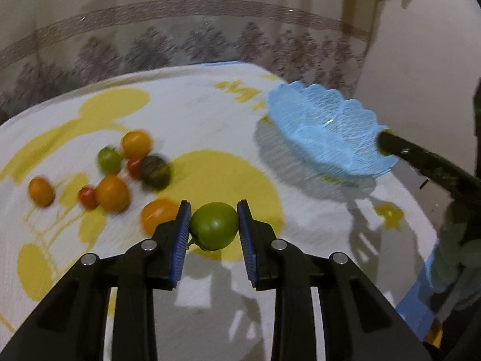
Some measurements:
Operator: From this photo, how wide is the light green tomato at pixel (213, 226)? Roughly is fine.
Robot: 3cm
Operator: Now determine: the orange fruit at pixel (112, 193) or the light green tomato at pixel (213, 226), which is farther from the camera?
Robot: the orange fruit
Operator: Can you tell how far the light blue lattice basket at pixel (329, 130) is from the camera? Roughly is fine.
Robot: 32cm
